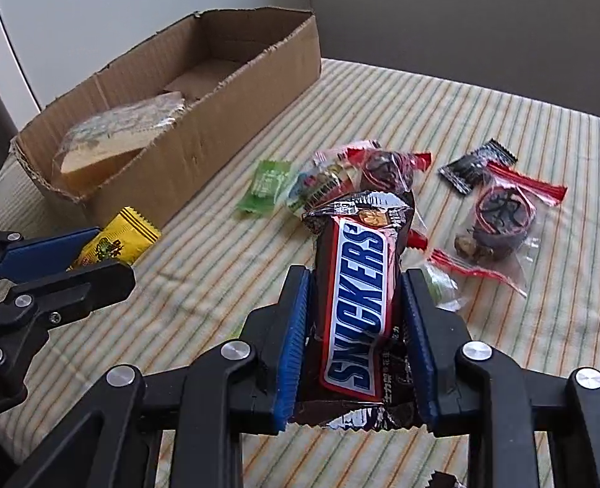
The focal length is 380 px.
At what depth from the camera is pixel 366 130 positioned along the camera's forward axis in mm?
274

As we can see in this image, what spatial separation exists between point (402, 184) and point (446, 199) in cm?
4.6

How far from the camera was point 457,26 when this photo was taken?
1.925 ft

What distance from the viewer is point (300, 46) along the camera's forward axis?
27.7 cm

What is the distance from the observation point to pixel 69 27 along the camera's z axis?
33.8cm

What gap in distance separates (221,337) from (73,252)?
8.3cm

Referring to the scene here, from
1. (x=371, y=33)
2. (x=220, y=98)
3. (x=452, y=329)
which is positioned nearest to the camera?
(x=452, y=329)

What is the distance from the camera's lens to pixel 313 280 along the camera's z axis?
0.12 metres

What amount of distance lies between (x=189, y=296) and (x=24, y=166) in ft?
0.49

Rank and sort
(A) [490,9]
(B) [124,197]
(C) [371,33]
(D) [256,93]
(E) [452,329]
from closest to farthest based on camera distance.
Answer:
1. (E) [452,329]
2. (B) [124,197]
3. (D) [256,93]
4. (A) [490,9]
5. (C) [371,33]

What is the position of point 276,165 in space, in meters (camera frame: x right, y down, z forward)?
(-0.017, -0.054, 0.260)

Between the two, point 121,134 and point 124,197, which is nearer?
point 124,197

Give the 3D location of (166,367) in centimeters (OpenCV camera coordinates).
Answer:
(-7.0, 6.5, 18.3)

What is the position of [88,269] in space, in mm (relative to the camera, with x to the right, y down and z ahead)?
(-79, 12, 128)

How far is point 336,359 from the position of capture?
101 mm

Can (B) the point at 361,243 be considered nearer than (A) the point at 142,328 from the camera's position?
Yes

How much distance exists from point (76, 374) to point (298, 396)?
15.9 cm

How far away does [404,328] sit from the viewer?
0.345 ft

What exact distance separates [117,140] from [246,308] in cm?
14.8

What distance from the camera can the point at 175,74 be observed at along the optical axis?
366 mm

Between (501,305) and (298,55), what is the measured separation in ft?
0.78

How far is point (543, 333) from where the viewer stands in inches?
6.26

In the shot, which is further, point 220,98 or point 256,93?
point 256,93
